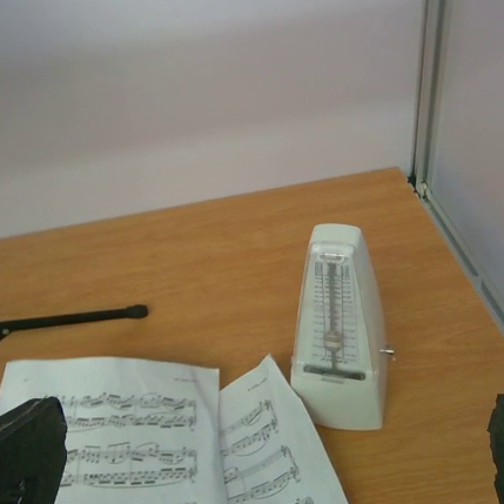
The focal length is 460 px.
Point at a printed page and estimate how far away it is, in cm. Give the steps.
Location: (284, 495)
Opposite edges: (226, 488), (322, 446)
Size in pixels = sqrt((322 - 226)^2 + (488 - 446)^2) = 105 px
Actual size: about 9.3 cm
Distance = focal length * actual size / size in pixels = 460 * 9.3 / 105 = 40.7 cm
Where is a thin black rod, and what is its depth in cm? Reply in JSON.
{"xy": [139, 310], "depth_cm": 59.0}
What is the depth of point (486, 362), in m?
0.483
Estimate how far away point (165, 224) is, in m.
0.736
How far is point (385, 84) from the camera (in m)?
0.682
